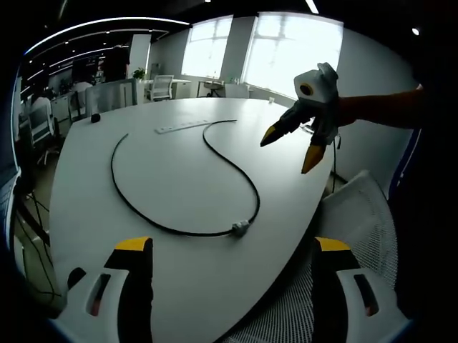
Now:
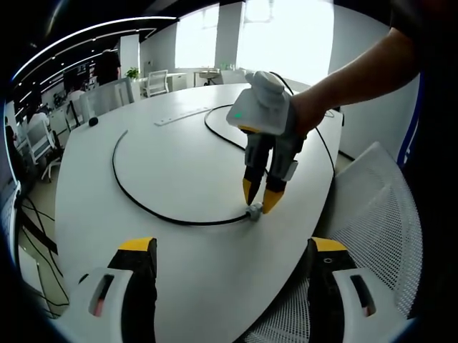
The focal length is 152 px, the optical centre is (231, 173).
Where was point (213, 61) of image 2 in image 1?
[219, 72]
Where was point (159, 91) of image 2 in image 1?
[163, 96]
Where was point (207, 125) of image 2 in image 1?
[205, 139]
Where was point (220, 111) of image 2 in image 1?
[218, 126]
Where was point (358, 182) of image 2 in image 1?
[344, 207]
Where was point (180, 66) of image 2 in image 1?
[186, 73]
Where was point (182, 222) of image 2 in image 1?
[173, 231]
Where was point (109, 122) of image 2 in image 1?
[111, 122]
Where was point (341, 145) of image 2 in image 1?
[335, 166]
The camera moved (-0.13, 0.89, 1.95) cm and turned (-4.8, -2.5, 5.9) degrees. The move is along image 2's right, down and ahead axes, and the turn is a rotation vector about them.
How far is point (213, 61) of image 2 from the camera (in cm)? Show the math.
Match in image 1: (219, 72)
Lens distortion: too large to triangulate
Depth ≈ 281.9 cm
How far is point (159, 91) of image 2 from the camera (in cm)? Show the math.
Match in image 1: (163, 96)
Lens distortion: too large to triangulate
Depth ≈ 265.1 cm
